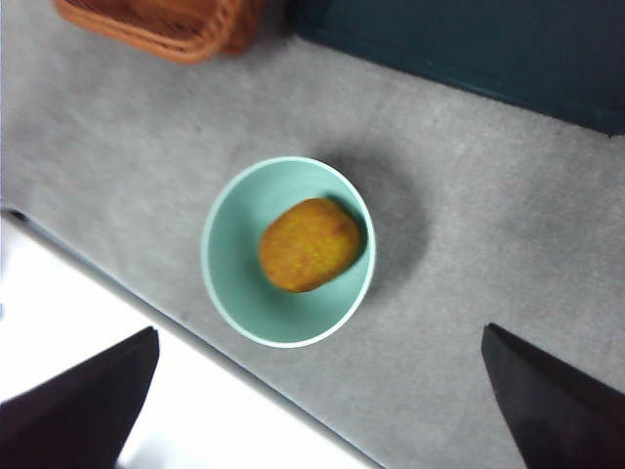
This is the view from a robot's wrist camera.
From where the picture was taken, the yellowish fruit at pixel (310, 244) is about 28 centimeters away.
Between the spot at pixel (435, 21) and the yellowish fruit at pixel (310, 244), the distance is 17 centimeters.
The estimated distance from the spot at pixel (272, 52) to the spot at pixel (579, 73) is 22 centimeters.
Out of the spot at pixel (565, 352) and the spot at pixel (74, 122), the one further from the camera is the spot at pixel (74, 122).
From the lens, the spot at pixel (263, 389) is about 34 centimeters away.
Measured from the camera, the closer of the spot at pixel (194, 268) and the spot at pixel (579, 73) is the spot at pixel (579, 73).
